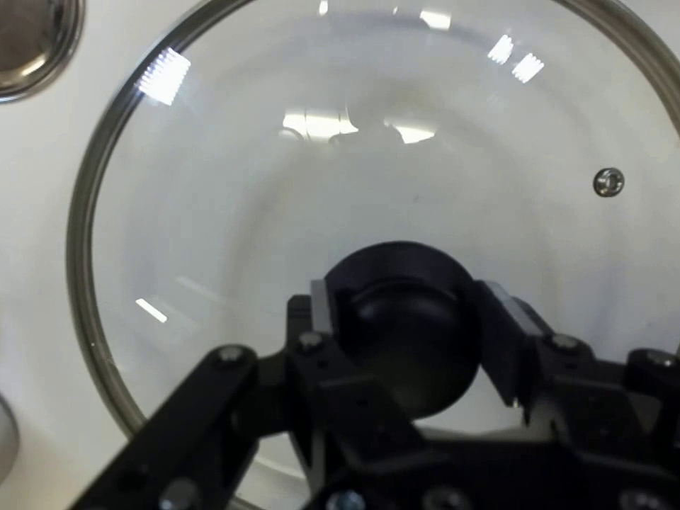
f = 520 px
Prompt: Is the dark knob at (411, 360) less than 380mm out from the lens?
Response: yes

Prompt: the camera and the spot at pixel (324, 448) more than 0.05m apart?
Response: yes

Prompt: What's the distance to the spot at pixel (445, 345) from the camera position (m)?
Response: Its depth is about 0.154m.

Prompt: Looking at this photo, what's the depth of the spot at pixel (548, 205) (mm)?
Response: Somewhere near 251mm.

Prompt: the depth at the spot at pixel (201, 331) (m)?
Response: 0.262m or so.

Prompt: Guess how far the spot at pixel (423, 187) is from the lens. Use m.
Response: It's roughly 0.246m from the lens.

